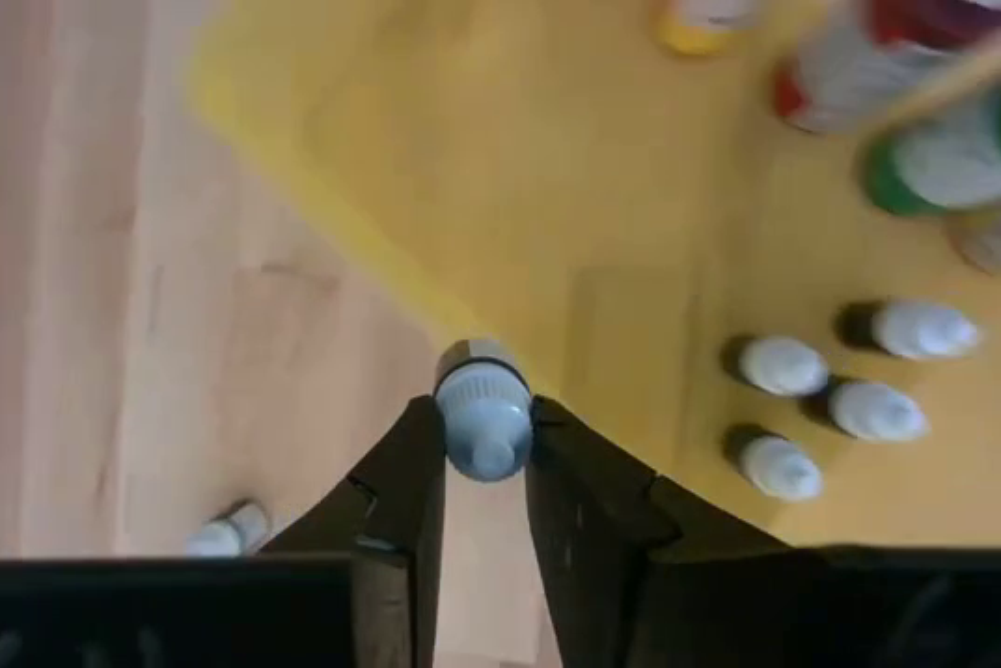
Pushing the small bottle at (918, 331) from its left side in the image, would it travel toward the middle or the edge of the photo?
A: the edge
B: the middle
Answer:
A
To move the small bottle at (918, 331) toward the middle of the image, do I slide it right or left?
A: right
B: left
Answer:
B
